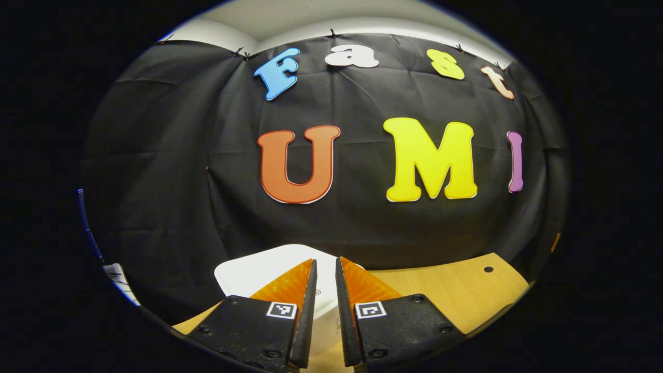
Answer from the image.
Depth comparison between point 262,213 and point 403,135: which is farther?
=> point 262,213
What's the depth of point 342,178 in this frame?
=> around 51.3 centimetres
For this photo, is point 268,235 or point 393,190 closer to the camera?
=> point 393,190
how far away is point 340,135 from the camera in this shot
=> around 50.8 centimetres
